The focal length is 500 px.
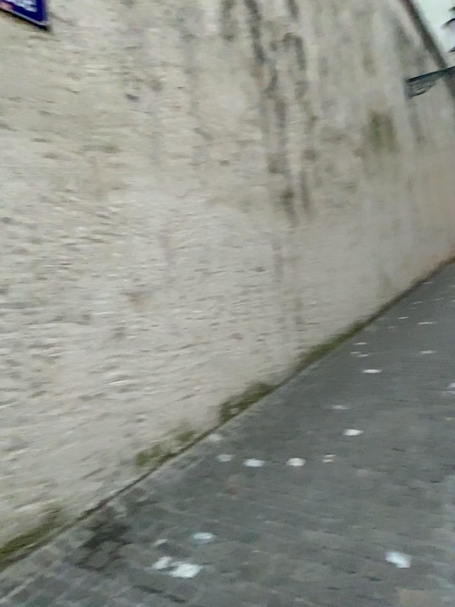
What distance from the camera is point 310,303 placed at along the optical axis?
4805 mm

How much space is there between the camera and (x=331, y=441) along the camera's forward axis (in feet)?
10.5

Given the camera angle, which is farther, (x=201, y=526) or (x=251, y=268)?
(x=251, y=268)

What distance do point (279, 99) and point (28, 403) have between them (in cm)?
348

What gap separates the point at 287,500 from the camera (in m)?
2.56

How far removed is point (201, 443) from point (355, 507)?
1134 millimetres

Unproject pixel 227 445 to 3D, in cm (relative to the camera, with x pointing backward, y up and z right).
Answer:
(-321, -95, 1)

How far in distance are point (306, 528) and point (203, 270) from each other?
1769 mm

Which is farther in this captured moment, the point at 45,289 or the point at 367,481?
the point at 367,481

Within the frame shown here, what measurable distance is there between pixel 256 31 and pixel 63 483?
3814 mm

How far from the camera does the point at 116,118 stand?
9.47 ft

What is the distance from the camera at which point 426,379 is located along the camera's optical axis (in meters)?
4.12

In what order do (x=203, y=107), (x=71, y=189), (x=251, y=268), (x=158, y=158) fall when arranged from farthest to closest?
(x=251, y=268) → (x=203, y=107) → (x=158, y=158) → (x=71, y=189)

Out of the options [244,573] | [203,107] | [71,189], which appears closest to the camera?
[244,573]

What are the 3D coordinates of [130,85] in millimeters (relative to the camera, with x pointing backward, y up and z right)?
(-2998, 1258, -572)

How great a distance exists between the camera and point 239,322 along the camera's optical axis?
375cm

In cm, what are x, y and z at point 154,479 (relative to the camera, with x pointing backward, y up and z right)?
(-283, -102, -41)

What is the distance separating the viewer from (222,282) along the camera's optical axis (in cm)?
362

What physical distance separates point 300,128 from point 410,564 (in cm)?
392

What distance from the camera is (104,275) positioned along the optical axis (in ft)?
8.93

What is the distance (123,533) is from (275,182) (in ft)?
9.99

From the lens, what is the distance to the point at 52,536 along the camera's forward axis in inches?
90.8

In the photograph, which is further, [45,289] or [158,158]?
[158,158]
